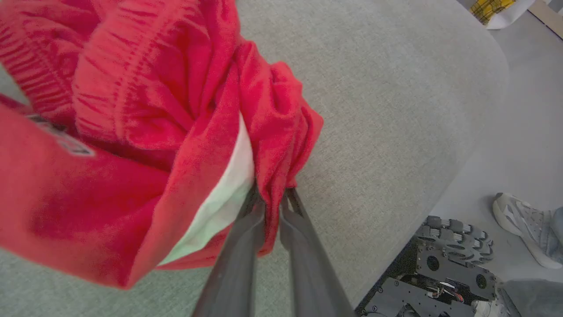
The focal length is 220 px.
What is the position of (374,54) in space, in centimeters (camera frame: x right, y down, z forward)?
(9.4, -9.8, 21.3)

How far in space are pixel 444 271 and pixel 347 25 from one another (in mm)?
435

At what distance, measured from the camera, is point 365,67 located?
0.203m

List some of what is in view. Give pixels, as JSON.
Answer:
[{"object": "garment", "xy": [132, 109]}]

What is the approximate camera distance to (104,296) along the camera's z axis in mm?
100

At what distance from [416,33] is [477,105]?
0.351ft

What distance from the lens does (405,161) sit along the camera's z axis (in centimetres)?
18.1

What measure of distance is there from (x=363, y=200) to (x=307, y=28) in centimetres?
16.1

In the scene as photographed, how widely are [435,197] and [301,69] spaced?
159mm

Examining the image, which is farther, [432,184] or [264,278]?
[432,184]

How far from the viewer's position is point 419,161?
18.7 cm

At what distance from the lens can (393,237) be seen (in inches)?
6.35

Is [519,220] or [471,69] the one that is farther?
[519,220]

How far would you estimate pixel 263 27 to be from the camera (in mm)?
187

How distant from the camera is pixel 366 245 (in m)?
0.152

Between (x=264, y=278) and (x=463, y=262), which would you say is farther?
(x=463, y=262)

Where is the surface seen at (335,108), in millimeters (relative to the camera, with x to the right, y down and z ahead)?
(45, -36, 177)

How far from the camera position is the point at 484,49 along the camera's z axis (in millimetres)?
279
